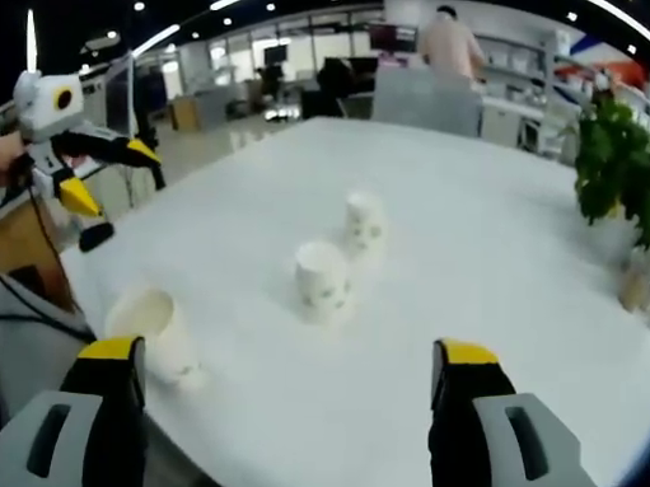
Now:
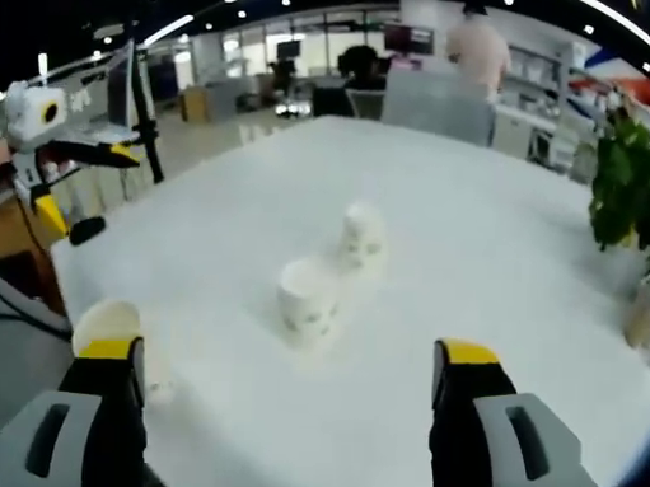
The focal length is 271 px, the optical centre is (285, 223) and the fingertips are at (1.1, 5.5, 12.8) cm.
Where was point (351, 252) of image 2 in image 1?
[356, 235]
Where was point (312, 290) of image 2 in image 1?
[327, 265]
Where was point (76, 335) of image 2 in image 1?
[111, 320]
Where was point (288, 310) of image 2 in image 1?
[305, 286]
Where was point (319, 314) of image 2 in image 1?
[334, 289]
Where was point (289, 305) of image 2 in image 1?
[306, 281]
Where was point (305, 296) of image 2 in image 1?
[321, 271]
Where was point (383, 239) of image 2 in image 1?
[384, 224]
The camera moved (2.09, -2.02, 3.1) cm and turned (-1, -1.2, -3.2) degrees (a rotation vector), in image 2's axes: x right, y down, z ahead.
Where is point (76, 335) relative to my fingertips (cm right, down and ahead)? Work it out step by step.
In image 1: (111, 320)
Lens distortion: too large to triangulate
Estimated depth ≈ 16.1 cm
Right of the camera ≈ -17.5 cm
Down from the camera ≈ 9.4 cm
From the fingertips = (right, down, depth) - fingertips = (-17.5, 9.4, 16.1) - (1.1, 5.5, 12.8) = (-18.6, 3.9, 3.3) cm
Is that point where the fingertips would close? no
